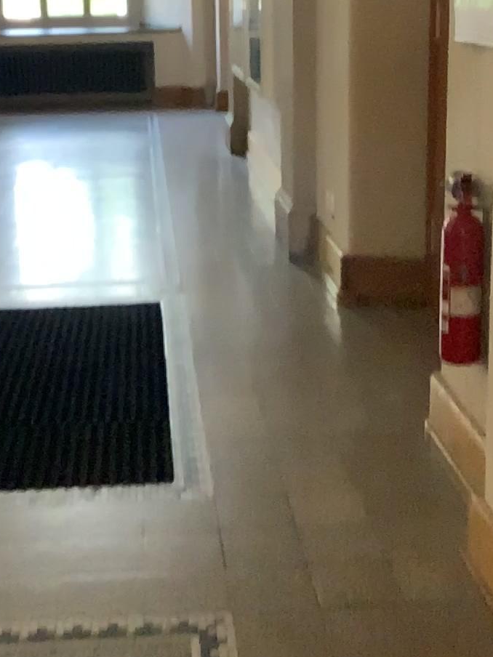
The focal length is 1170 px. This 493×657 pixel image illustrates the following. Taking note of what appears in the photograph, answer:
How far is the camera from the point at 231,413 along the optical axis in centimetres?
381

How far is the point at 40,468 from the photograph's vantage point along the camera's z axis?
3.43 m

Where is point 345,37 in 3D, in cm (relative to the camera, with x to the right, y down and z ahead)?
(41, -119, 473)

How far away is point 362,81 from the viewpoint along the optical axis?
189 inches

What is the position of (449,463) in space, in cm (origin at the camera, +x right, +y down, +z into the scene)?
(58, 38, 337)

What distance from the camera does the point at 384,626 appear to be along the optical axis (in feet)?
8.62

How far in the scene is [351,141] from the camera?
4824 mm

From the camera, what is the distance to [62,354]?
4371 mm

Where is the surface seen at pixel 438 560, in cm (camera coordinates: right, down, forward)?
(47, 56, 291)

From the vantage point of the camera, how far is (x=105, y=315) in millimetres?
4777

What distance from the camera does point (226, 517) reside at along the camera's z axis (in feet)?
10.3

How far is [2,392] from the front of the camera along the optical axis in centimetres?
402
